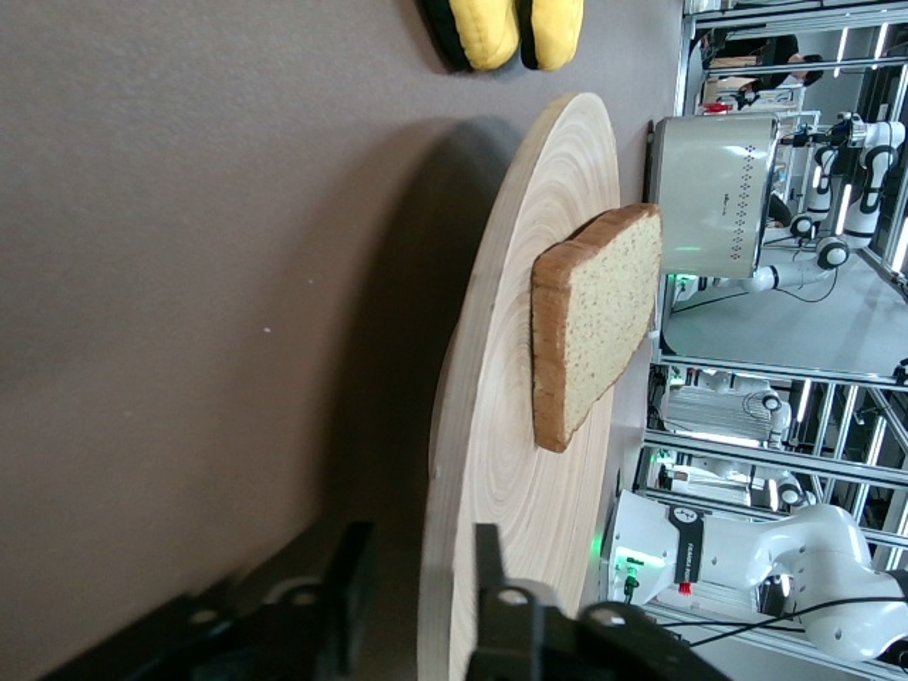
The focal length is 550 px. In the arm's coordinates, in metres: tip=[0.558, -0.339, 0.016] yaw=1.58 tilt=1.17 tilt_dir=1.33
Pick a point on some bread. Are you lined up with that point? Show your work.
Bread: at (598, 277)
Spot straight below the gripper: (362, 537)
Error right in the image ≈ 0.157 m
Error up in the image ≈ 0.056 m
Image right, in the arm's axes = (cos(yaw), sin(yaw)) = (cos(1.58), sin(1.58)) = (-0.009, 1.000)
Image up, in the arm's axes = (-sin(yaw), cos(yaw)) = (-1.000, -0.009)
Move = error right × image right + error up × image up = 0.157 × (-0.009, 1.000) + 0.056 × (-1.000, -0.009) = (-0.057, 0.156) m
Goal = tip + move = (0.558, -0.339) + (-0.057, 0.156) = (0.501, -0.183) m
Distance to move = √((-0.057)² + 0.156²) = 0.166 m
Lined up (within 0.02 m)? 0.166 ≥ 0.02, so no
